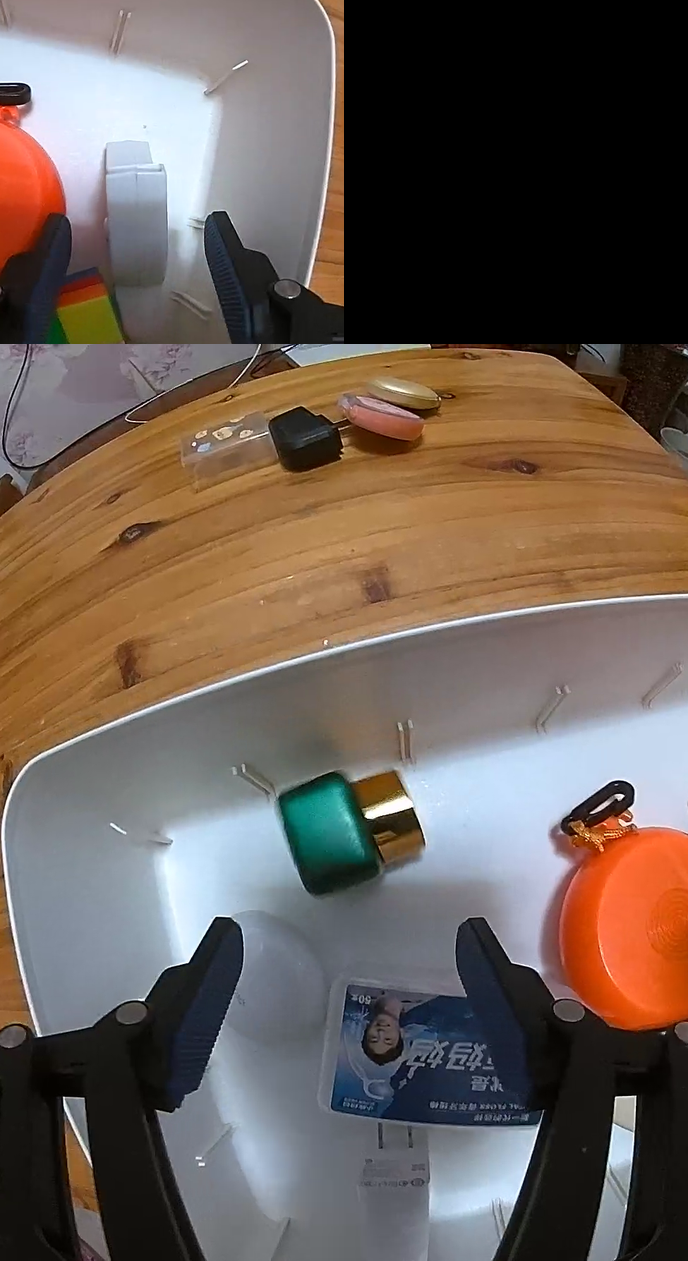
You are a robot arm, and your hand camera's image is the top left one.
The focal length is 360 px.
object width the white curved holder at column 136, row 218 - 0.8 inches
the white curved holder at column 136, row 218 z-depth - 4.4 inches
